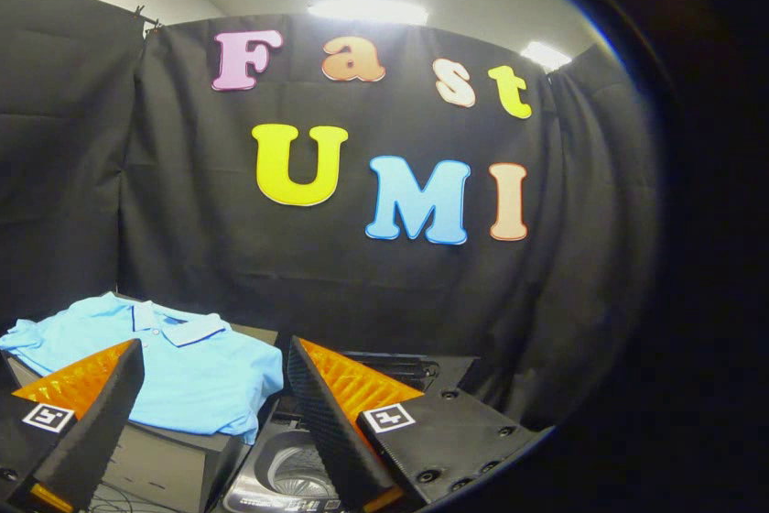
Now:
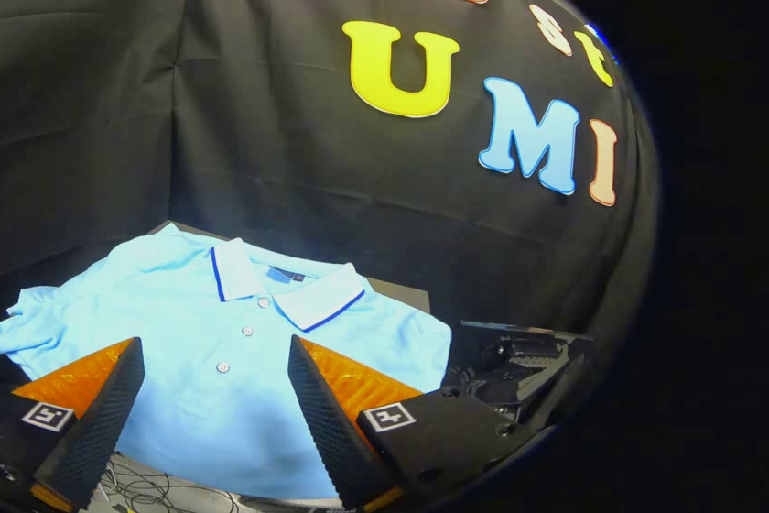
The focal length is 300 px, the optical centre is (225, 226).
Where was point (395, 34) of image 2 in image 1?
[294, 132]
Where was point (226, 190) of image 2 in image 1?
[161, 272]
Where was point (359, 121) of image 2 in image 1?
[264, 213]
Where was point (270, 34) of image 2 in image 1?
[195, 144]
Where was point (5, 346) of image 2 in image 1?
[7, 348]
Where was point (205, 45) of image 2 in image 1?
[145, 152]
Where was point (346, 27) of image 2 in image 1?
[255, 131]
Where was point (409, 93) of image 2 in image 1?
[303, 185]
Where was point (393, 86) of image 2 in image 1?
[290, 181]
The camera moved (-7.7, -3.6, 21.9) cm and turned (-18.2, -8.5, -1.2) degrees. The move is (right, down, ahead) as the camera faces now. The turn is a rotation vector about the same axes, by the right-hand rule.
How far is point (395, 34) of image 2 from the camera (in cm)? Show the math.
Match in image 1: (294, 132)
Lens distortion: too large to triangulate
Estimated depth ≈ 53.8 cm
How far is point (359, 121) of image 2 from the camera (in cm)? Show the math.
Match in image 1: (264, 213)
Lens distortion: too large to triangulate
Estimated depth ≈ 68.3 cm
